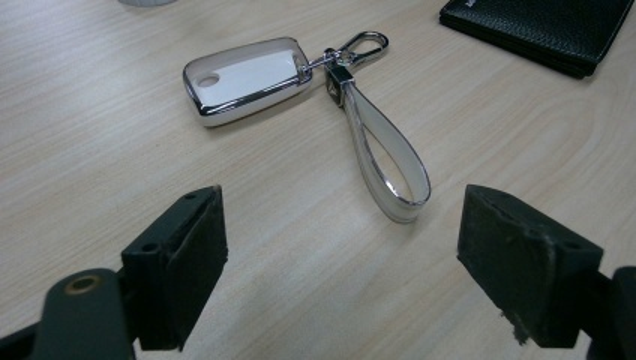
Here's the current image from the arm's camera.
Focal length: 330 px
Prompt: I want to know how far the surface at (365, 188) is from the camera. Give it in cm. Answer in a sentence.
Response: The surface at (365, 188) sits about 15.0 cm away.

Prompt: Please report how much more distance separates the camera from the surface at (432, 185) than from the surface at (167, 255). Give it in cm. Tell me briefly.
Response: Estimated 8.6 cm.

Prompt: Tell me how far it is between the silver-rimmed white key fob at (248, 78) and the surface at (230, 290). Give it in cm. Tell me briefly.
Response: ~10.5 cm

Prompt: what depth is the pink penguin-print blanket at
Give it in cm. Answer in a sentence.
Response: I'd need a view that shows the pink penguin-print blanket, and this one doesn't.

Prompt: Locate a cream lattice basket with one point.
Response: There isn't a cream lattice basket in this view.

